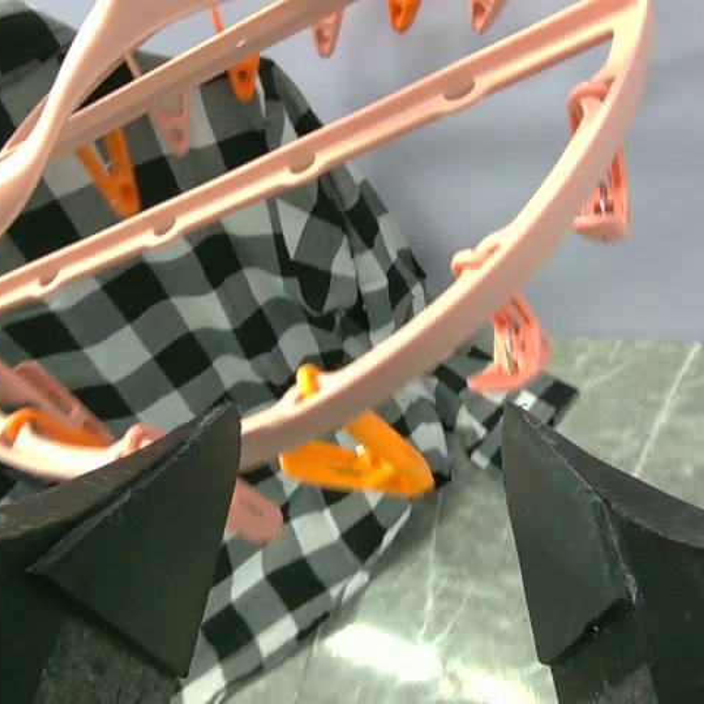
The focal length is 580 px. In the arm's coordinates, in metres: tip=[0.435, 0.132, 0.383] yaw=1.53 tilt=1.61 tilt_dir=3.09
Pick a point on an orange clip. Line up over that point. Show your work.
Orange clip: pixel (385, 462)
Spot straight below the gripper: (579, 701)
Gap right in the picture ≈ -0.012 m
Gap up in the picture ≈ 0.013 m
Picture right, in the arm's axes = (cos(yaw), sin(yaw)) = (cos(1.53), sin(1.53)) = (0.041, 0.999)
Picture up, in the arm's axes = (-sin(yaw), cos(yaw)) = (-0.999, 0.041)
Move = gap right × picture right + gap up × picture up = -0.012 × (0.041, 0.999) + 0.013 × (-0.999, 0.041) = (-0.013, -0.011) m
Target = tip + move = (0.435, 0.132) + (-0.013, -0.011) = (0.422, 0.121) m
Distance to move = √((-0.013)² + (-0.011)²) = 0.017 m
Already lined up (within 0.02 m)? 0.017 < 0.02, so yes
